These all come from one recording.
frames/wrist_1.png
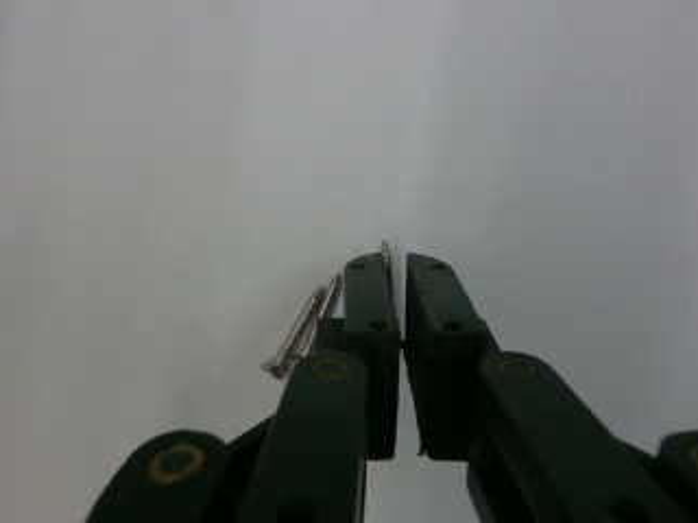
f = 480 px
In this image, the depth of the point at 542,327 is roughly 0.12 m.
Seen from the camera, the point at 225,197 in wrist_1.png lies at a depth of 0.12 m.
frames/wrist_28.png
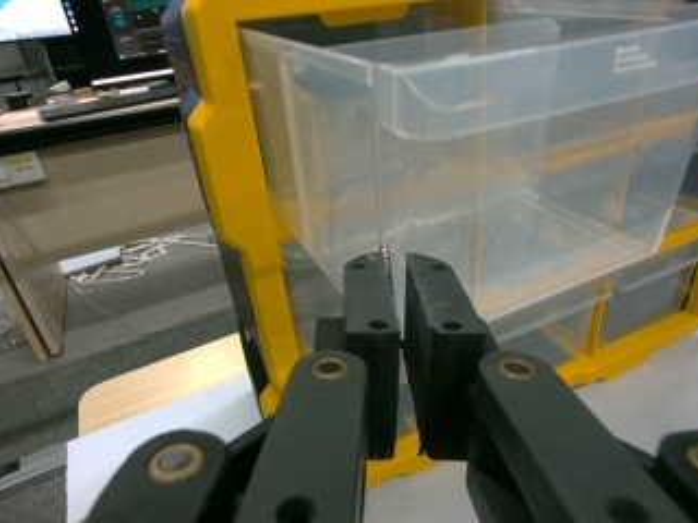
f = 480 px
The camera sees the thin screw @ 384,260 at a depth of 0.12 m.
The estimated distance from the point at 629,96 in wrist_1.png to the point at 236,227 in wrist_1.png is 0.10 m.
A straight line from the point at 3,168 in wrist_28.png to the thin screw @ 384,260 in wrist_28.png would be 1.36 m long.
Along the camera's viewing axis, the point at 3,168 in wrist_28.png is 1.15 m out.
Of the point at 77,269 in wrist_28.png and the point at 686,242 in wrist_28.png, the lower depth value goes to the point at 686,242 in wrist_28.png.
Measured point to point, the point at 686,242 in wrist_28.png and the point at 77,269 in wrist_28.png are 1.93 m apart.
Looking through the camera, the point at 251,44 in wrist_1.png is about 0.11 m away.
